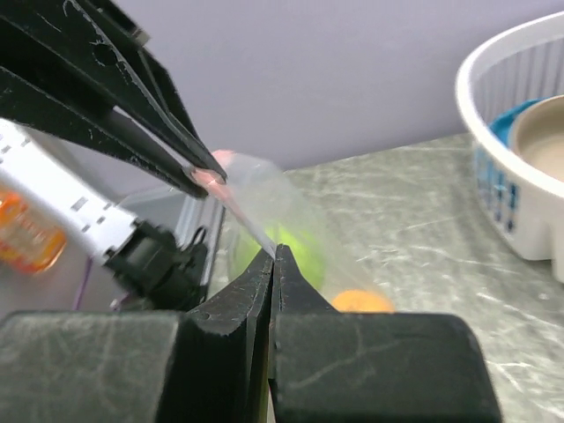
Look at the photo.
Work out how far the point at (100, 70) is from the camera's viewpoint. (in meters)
~0.140m
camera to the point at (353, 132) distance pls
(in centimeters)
~65.3cm
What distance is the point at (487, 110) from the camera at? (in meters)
~0.524m
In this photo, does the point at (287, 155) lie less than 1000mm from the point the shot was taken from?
yep
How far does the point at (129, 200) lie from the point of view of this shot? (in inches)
~30.1in
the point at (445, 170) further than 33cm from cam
yep
